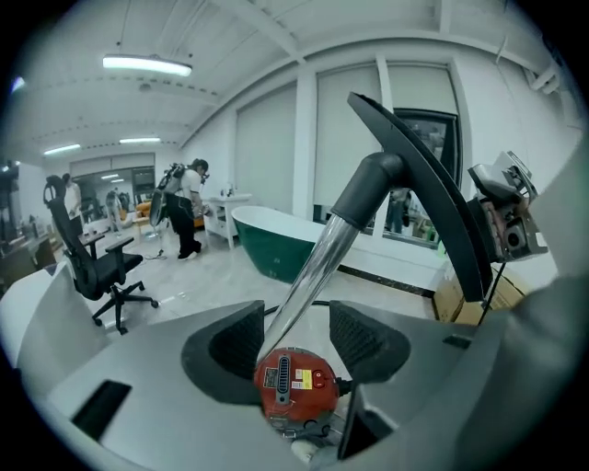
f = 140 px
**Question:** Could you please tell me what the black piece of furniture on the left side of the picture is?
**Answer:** It is a black office chair on a wheeled base.

**Question:** Tell me how far into the scene the wand seen at (x=317, y=258) sits, measured from the camera. Tell me briefly.
**Answer:** About 0.14 m.

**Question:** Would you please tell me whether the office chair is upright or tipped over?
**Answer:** The office chair is standing upright.

**Question:** Which is closer to the camera if you compare the surface at (x=259, y=232) and the surface at (x=196, y=156)? Tell me briefly.
**Answer:** The nearer one is the surface at (x=259, y=232).

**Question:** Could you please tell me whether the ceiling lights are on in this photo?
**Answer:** Yes, the ceiling lights are switched on.

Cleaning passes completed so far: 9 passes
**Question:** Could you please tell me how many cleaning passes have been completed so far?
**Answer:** So far, 9 passes have been completed.

